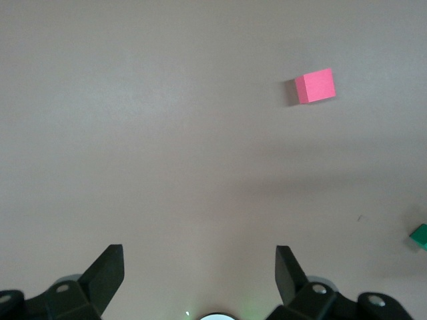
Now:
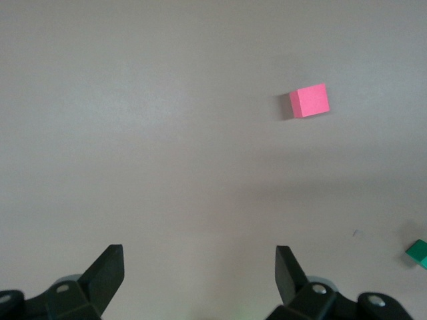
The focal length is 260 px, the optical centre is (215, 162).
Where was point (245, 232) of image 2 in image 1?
[251, 218]
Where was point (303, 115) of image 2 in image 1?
[309, 100]
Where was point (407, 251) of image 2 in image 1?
[411, 235]
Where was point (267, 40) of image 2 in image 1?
[272, 25]
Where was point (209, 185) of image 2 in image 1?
[215, 172]
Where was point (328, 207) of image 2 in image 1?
[333, 192]
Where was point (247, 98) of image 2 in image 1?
[252, 84]
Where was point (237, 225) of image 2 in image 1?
[243, 212]
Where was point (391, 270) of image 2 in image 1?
[395, 254]
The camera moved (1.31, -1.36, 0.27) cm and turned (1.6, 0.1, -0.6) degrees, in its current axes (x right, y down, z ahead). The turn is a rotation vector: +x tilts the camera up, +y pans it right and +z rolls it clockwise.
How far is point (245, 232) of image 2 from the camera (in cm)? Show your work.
Same point in image 1: (251, 218)
Lens distortion: small
Without the rotation = (251, 218) rotated by (-1.6, -0.1, 0.6) degrees = (250, 226)
Parallax in y = 226 − 232 = -6 px, too small to triangulate
Depth by eye ≈ 64.8 cm
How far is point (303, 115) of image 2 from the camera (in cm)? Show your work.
Same point in image 1: (309, 100)
Lens distortion: small
Without the rotation = (309, 100) rotated by (-1.6, -0.1, 0.6) degrees = (309, 109)
Parallax in x = 309 − 303 = 6 px, too small to triangulate
Depth by eye ≈ 54.7 cm
